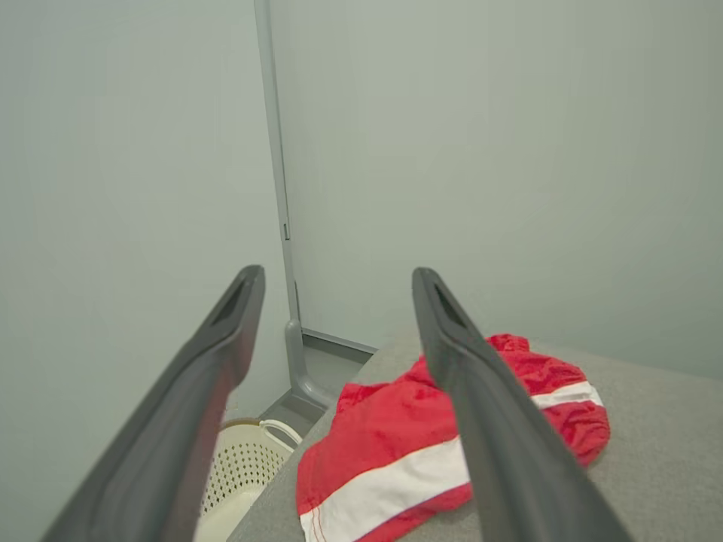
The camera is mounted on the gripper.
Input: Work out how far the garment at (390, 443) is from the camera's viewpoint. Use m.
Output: 0.308 m.
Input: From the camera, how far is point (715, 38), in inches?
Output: 20.5 in.
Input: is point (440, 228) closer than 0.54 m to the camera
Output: No.
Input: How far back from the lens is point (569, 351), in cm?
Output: 48.4 cm.
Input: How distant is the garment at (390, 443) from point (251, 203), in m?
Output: 0.484 m.
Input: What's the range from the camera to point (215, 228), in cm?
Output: 58.8 cm.
